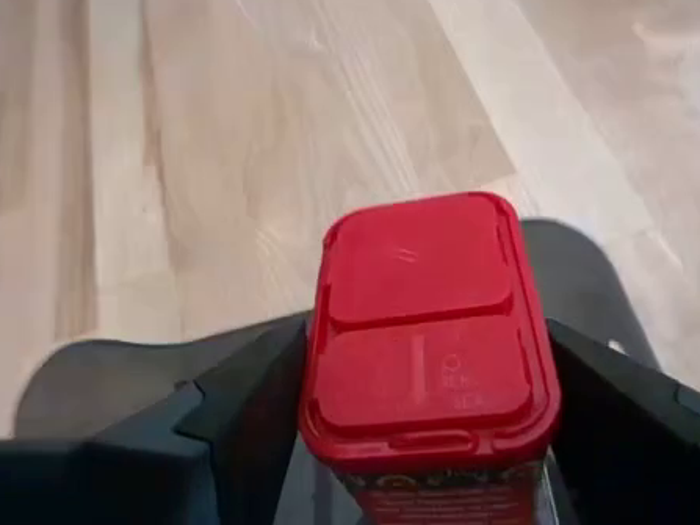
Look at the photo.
How far apart are the fingertips and the red boxy tin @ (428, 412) (metres)?
roughly 0.031 metres
